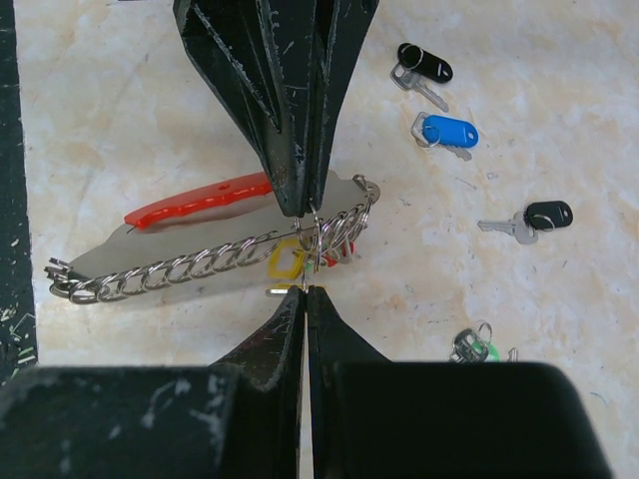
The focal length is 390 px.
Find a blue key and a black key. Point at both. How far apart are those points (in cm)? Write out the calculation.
Blue key: at (449, 132), depth ≈ 29.3 cm
Black key: at (413, 59), depth ≈ 29.4 cm
Offset across the image ≈ 6.2 cm
Depth offset = 29.4 - 29.3 = 0.1 cm
Total distance = sqrt(offset across the image^2 + depth offset^2) = sqrt(6.2^2 + 0.1^2) = 6.2 cm
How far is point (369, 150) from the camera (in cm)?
27.8
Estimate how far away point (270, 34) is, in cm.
10.3
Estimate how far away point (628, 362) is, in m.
0.308
